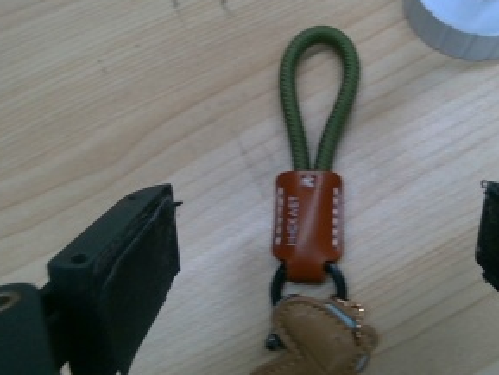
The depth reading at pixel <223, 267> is 6 in.
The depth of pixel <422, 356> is 5 in.
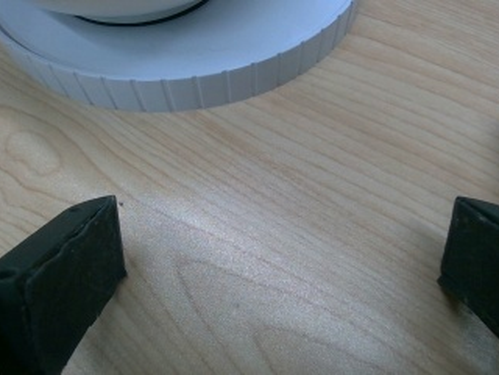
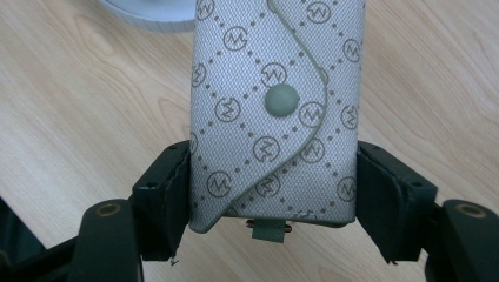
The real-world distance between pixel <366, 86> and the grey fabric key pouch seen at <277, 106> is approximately 6 in.
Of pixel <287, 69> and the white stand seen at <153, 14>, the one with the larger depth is the white stand seen at <153, 14>.
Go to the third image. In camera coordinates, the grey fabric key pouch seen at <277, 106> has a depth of 3 in.
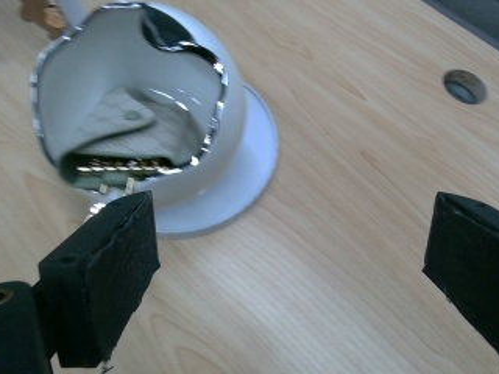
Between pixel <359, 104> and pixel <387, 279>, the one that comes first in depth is pixel <387, 279>.
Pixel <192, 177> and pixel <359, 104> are 8 in apart.
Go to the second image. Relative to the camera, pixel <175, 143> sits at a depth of 5 in.
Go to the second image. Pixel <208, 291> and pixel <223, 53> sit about 3 in from each other.
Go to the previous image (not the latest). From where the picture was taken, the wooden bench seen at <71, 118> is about 8 in away.
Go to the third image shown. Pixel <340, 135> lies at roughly 3 in from the camera.
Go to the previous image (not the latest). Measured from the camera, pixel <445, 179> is 8 in away.
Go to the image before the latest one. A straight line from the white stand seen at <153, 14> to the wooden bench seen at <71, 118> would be 4 in long.
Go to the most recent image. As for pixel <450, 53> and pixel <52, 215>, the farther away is pixel <450, 53>.
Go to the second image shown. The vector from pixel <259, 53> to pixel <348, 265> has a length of 3 in.
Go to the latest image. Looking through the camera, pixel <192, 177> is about 8 in away.
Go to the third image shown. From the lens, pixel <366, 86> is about 8 in away.
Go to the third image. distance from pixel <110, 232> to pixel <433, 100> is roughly 9 in
